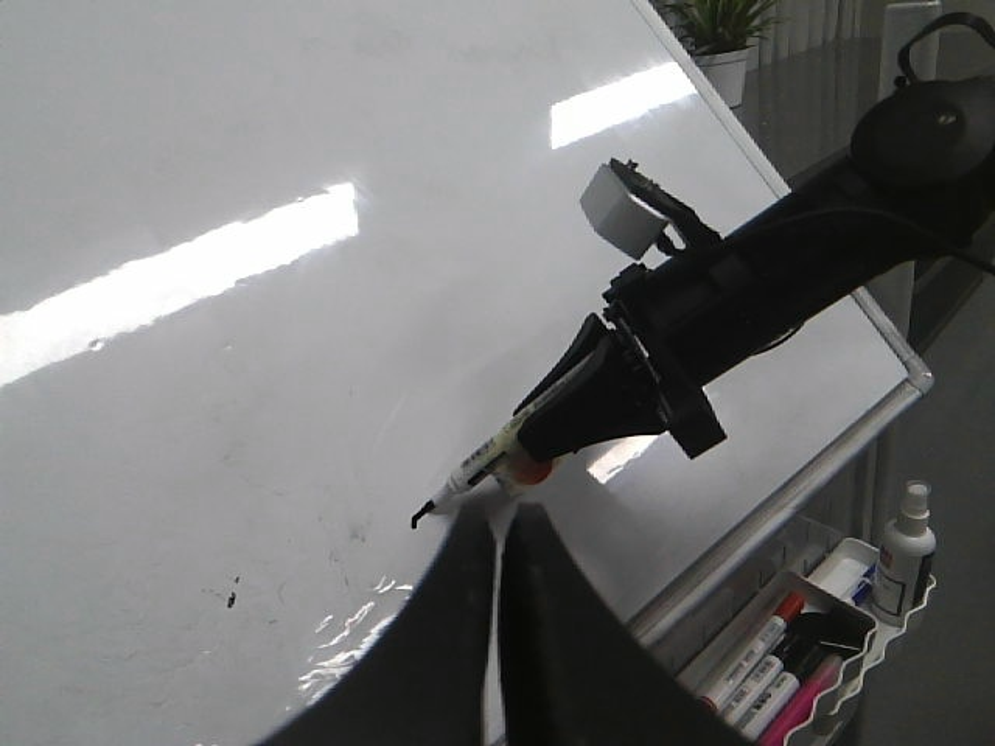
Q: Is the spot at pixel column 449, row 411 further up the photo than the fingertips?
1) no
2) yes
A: 2
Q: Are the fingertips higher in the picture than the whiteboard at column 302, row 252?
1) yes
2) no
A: 2
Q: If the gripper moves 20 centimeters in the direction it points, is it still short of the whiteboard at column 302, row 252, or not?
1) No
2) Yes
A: 2
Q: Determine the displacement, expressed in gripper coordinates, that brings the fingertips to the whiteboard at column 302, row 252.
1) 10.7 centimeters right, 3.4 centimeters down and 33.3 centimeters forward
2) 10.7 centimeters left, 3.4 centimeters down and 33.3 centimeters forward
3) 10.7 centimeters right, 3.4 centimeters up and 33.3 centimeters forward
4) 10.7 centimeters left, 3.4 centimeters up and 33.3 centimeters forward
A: 2
